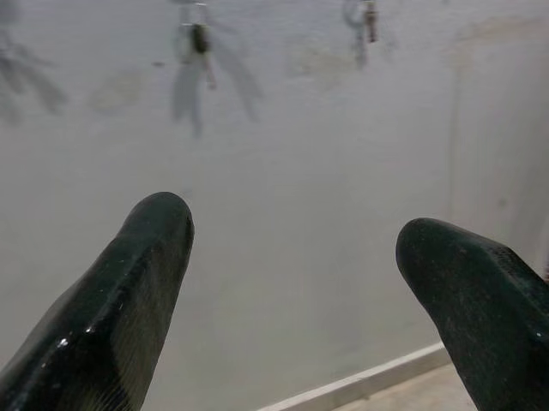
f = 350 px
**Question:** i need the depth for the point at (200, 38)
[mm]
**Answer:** 448

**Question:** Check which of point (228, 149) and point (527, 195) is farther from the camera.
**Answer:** point (527, 195)

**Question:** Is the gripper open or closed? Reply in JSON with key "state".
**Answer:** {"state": "open"}

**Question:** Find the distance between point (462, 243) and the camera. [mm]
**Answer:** 80

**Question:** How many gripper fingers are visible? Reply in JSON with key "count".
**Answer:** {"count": 2}

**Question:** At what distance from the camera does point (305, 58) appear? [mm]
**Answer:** 496

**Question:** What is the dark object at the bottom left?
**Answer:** It is one of the gripper's dark fingers.

